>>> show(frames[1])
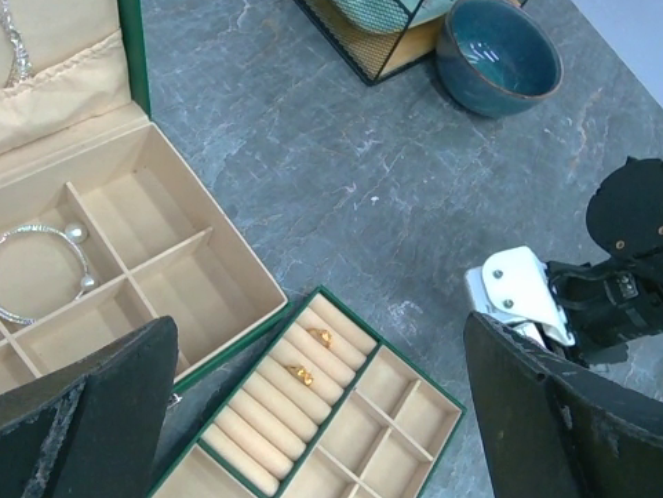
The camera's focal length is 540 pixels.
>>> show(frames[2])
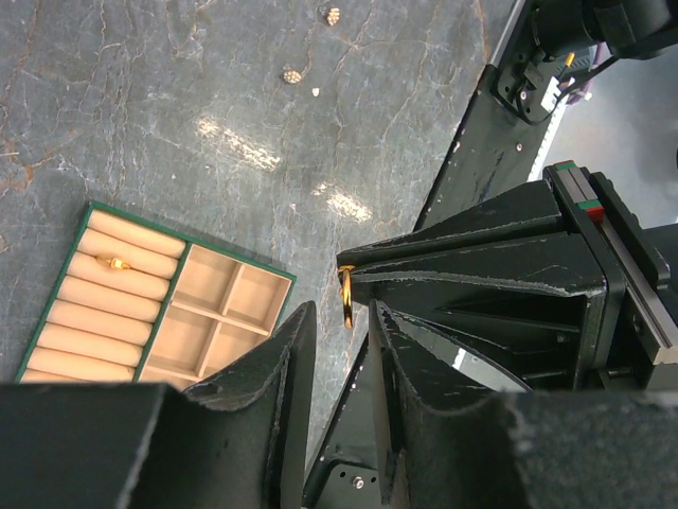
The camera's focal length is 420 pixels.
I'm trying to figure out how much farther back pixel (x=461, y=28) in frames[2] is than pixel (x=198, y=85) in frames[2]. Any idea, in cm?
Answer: 10.8
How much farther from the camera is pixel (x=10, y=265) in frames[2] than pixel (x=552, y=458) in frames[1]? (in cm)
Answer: 17.4
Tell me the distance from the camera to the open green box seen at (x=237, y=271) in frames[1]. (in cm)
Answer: 40.3
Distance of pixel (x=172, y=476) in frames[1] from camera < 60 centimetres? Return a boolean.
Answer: true
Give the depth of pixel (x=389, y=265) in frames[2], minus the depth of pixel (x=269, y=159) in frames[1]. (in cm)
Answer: -34.1
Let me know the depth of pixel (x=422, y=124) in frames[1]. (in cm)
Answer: 57.2
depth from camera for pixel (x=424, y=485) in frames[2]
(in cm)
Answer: 6.4
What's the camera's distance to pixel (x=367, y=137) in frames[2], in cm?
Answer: 37.9
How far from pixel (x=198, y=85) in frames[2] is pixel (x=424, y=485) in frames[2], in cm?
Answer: 31.5
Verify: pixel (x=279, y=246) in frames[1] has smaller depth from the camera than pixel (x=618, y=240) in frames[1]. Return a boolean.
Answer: false
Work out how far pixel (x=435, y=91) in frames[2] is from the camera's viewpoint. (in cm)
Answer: 40.9
